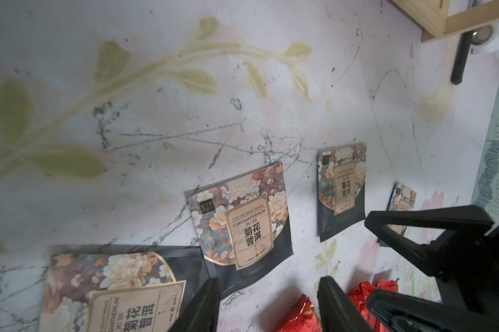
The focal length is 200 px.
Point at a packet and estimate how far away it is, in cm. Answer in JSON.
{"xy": [340, 162], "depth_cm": 21.2}
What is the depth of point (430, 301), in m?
0.107
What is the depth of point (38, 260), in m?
0.102
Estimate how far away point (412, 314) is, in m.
0.106
